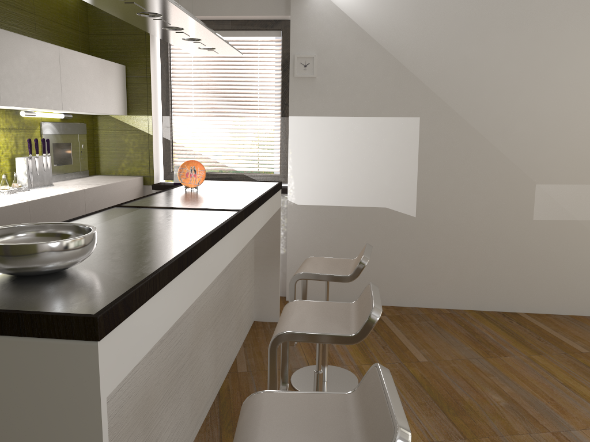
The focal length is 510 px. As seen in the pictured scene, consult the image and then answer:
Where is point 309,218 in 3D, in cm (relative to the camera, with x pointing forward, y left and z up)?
(449, -12, 2)

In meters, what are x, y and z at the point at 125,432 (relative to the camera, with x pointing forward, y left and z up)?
(1.71, 0.57, -0.71)

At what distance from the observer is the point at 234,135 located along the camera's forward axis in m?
4.73

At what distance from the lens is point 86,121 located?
4538mm

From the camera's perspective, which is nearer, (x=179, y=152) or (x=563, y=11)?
(x=563, y=11)

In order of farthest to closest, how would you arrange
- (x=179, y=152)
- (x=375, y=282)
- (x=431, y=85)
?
(x=179, y=152) > (x=375, y=282) > (x=431, y=85)

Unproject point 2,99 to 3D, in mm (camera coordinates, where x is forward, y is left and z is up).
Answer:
(2932, 1681, 699)

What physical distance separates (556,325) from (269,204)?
260 cm

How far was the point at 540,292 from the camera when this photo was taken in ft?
14.4

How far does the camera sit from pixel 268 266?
4.04m

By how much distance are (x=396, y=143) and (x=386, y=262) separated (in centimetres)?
104

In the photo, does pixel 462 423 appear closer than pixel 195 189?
Yes

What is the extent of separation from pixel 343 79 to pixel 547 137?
5.68 feet

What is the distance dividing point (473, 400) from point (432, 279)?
5.28 ft

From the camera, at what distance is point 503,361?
3.48 m

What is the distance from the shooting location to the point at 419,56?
164 inches

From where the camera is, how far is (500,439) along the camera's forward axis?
2.58m

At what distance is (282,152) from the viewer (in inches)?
184

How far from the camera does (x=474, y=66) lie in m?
4.13

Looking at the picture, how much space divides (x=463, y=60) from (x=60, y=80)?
3058 mm

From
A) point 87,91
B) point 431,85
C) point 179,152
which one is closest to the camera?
point 87,91

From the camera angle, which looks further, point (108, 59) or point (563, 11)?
point (108, 59)

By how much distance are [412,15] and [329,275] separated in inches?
97.0
